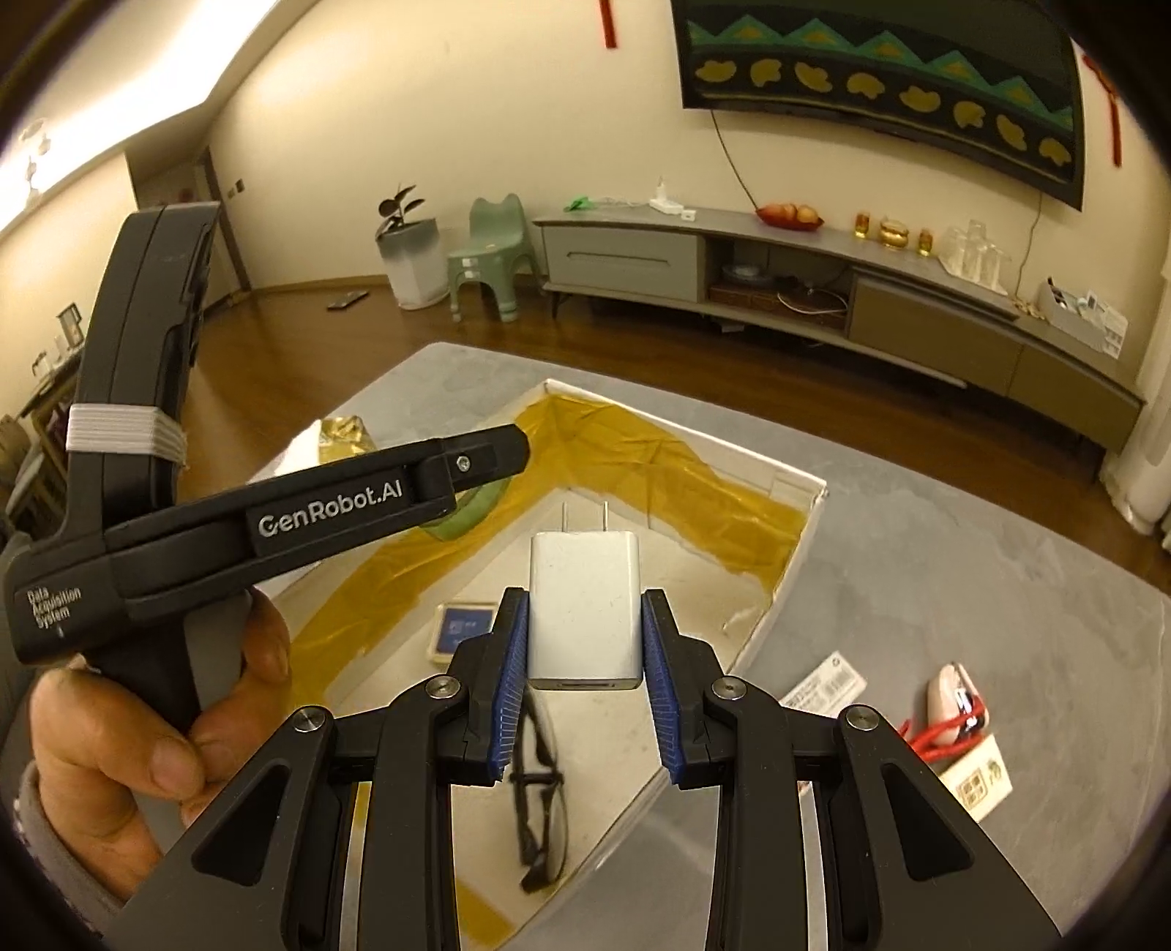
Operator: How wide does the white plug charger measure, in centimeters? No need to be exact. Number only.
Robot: 3
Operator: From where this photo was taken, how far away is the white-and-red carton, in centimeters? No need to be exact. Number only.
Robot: 25
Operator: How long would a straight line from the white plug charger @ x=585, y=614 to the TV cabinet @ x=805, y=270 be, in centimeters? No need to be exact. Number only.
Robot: 168
